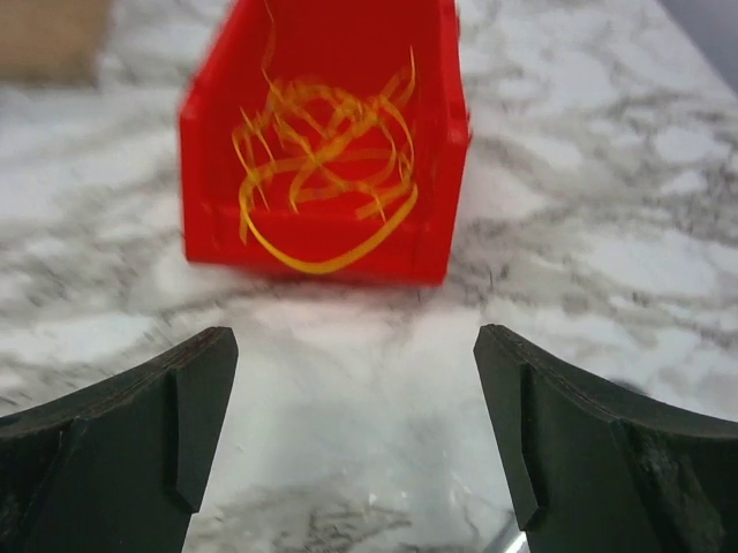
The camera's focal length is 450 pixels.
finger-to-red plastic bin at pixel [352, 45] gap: 8.2 inches.
